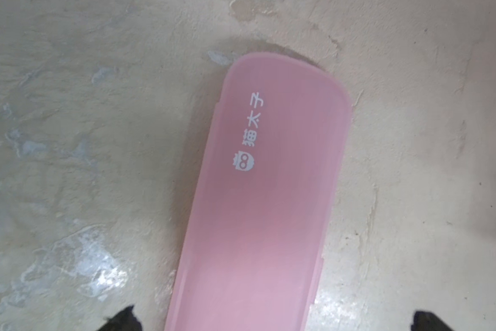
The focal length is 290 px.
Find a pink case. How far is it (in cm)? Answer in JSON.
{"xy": [250, 264], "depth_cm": 14.9}
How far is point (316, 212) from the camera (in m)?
0.157
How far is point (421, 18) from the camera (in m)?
0.190
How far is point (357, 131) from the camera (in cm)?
18.1
